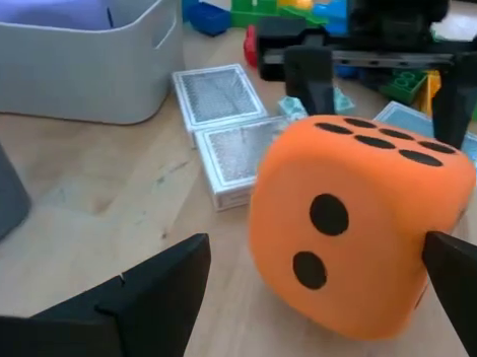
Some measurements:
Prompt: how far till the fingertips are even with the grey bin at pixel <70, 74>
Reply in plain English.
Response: In the pointing direction, the distance still to close between the jaws and the grey bin at pixel <70, 74> is 163 mm.

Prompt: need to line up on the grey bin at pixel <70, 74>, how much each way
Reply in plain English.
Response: Depth aside, aligning with the grey bin at pixel <70, 74> needs a move of 172 mm to the left and 51 mm up.

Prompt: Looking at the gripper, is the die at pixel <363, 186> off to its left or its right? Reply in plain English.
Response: In this image, the die at pixel <363, 186> sits on the gripper's right.

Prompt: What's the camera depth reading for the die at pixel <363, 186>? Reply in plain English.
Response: From the viewpoint of this photo, the die at pixel <363, 186> is 105 mm away.

